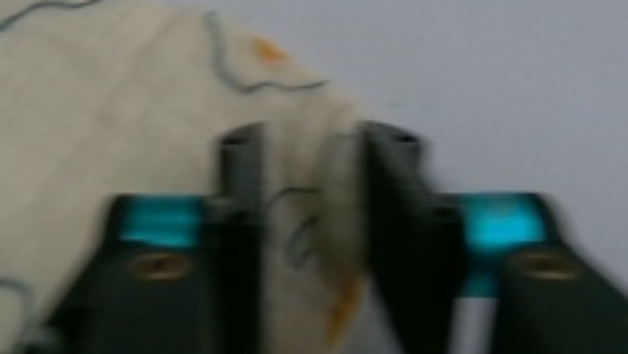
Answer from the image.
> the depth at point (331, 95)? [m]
About 0.108 meters.
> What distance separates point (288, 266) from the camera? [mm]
Close to 94 millimeters.
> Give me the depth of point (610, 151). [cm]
Roughly 12.1 centimeters from the viewpoint.
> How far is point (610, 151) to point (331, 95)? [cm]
Just about 5.8 centimeters.
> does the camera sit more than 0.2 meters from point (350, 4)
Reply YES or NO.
NO
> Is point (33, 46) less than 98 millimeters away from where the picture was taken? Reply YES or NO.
NO
